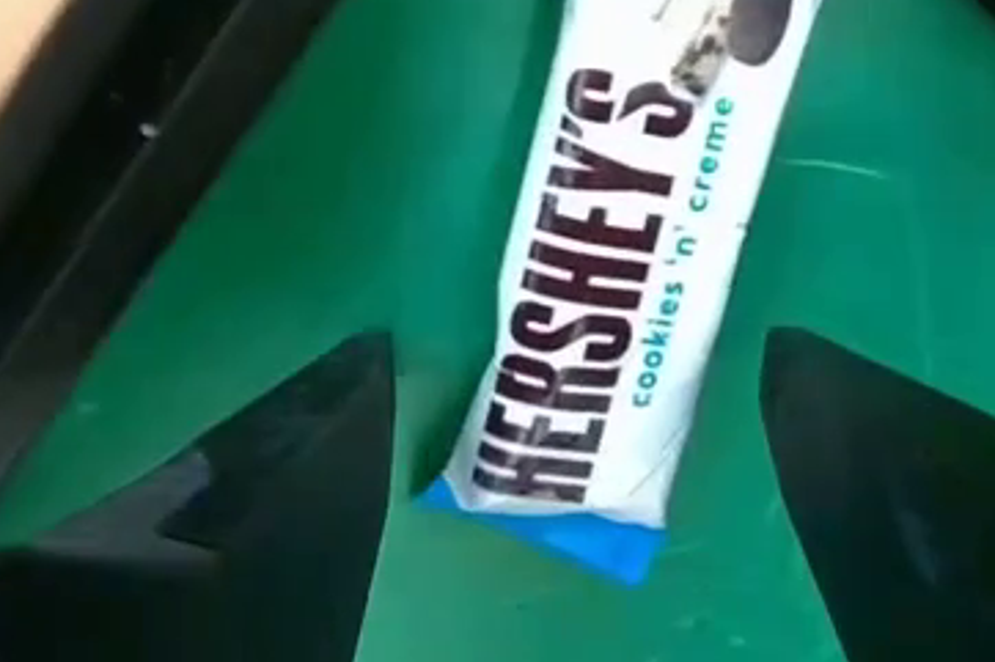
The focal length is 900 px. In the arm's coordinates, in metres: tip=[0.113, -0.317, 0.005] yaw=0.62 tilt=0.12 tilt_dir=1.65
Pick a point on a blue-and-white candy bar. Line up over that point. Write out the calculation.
Blue-and-white candy bar: at (647, 278)
Going straight down, the gripper lands at: (598, 363)
Offset right in the image: about 0.006 m
Offset up in the image: about 0.012 m
Image right, in the arm's axes = (cos(yaw), sin(yaw)) = (cos(0.62), sin(0.62)) = (0.814, 0.581)
Image up, in the arm's axes = (-sin(yaw), cos(yaw)) = (-0.581, 0.814)
Move = offset right * image right + offset up * image up = 0.006 * (0.814, 0.581) + 0.012 * (-0.581, 0.814) = (-0.002, 0.013) m
Goal = tip + move = (0.113, -0.317) + (-0.002, 0.013) = (0.111, -0.304) m
Length of the move = sqrt((-0.002)^2 + 0.013^2) = 0.013 m
Lined up before moving (within 0.02 m)? 0.013 < 0.02, so yes
